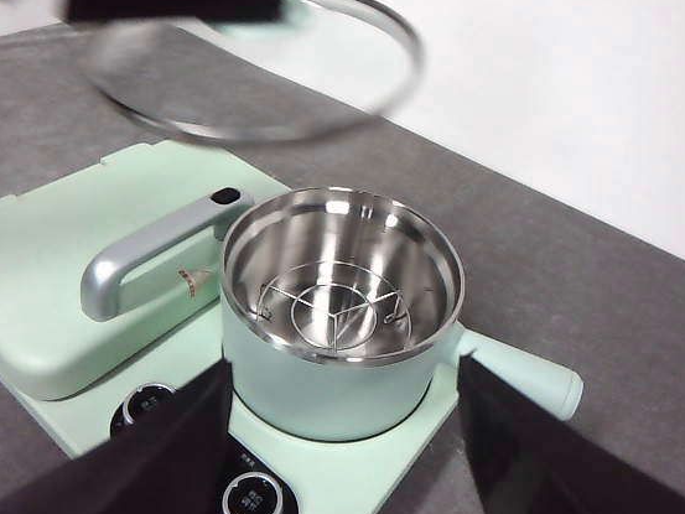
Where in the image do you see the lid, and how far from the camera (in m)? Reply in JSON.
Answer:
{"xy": [258, 65], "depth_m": 0.878}

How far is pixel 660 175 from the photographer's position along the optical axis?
61.4 cm

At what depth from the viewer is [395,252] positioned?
1.311 feet

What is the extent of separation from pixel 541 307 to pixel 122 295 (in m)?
0.39

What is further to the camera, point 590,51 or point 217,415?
point 590,51

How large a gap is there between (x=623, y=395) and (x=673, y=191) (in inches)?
10.29

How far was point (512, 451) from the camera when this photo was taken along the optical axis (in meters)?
0.09

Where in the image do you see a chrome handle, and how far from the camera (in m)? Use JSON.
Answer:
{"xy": [159, 237], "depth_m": 0.370}

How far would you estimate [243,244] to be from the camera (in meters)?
0.36

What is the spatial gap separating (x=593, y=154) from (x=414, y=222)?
36.6cm

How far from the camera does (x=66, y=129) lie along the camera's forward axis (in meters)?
0.67

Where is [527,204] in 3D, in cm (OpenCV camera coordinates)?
(22.5, -6.4, 67.9)

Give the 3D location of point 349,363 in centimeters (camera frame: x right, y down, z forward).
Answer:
(0.4, 5.8, 30.3)

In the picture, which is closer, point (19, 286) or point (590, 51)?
point (19, 286)

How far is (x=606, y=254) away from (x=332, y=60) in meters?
0.45

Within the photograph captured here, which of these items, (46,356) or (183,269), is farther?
(183,269)

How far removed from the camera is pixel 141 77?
0.79m

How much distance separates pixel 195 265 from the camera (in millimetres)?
405

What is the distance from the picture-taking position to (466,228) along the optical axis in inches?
24.78
